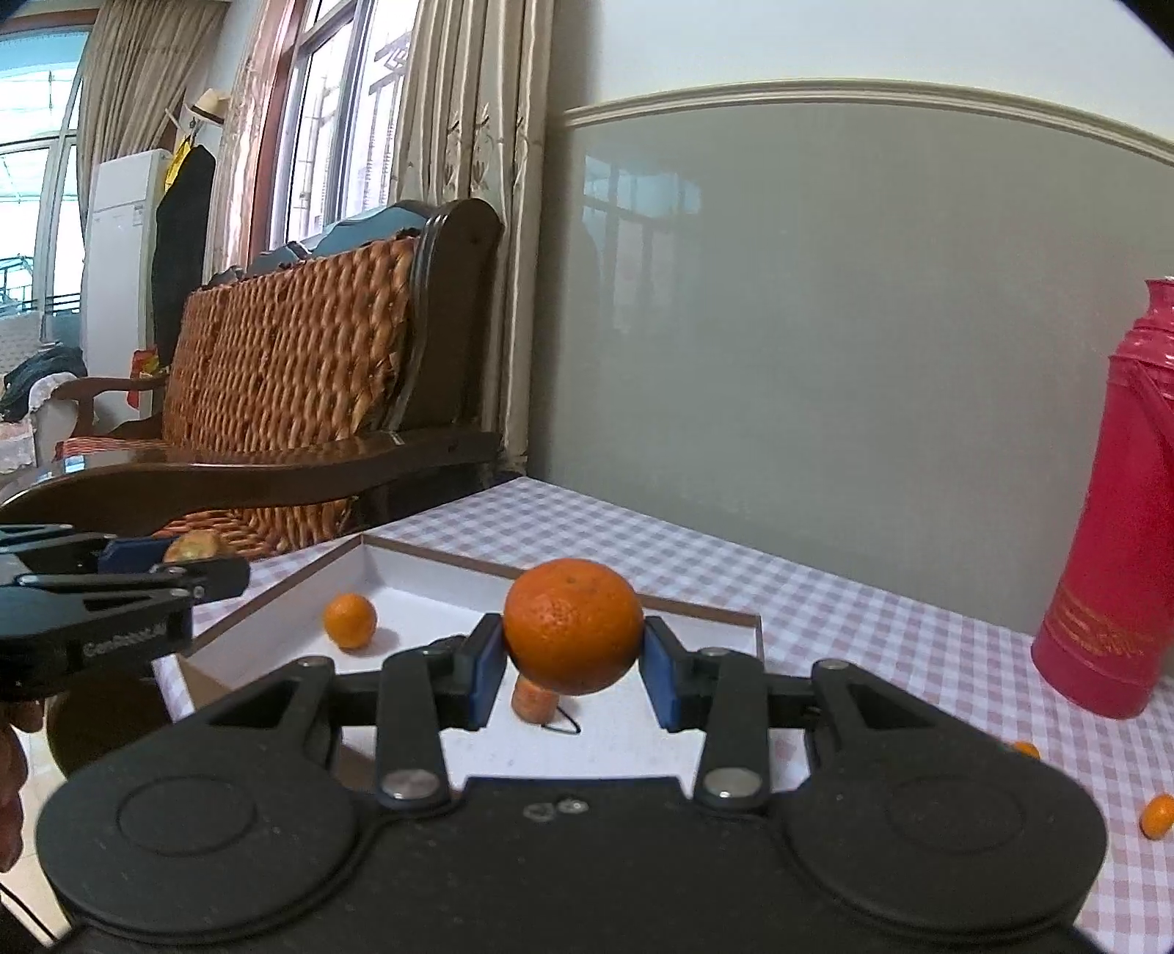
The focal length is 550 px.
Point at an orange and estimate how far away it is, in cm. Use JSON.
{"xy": [572, 617], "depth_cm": 12.5}
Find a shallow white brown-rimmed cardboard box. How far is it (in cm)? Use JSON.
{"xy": [425, 594], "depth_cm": 43.2}
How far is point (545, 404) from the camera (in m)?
0.80
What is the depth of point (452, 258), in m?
0.67
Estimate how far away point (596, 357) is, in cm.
72.6
